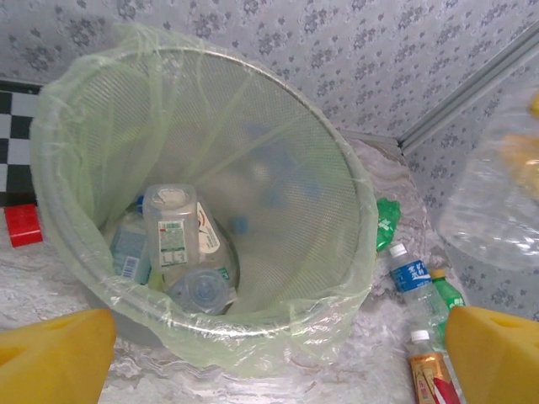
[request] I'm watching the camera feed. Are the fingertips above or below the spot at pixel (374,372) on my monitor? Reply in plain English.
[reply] In the shot, the fingertips are above the spot at pixel (374,372).
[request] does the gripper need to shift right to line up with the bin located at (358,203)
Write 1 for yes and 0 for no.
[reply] 1
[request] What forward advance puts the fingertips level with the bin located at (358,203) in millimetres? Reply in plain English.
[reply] Approx. 210 millimetres.
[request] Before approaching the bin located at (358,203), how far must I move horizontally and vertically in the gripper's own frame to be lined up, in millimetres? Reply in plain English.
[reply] It's 75 millimetres right and 62 millimetres down in the gripper's frame.
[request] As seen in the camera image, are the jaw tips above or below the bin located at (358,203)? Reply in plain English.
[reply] In the camera image, the jaw tips are below the bin located at (358,203).
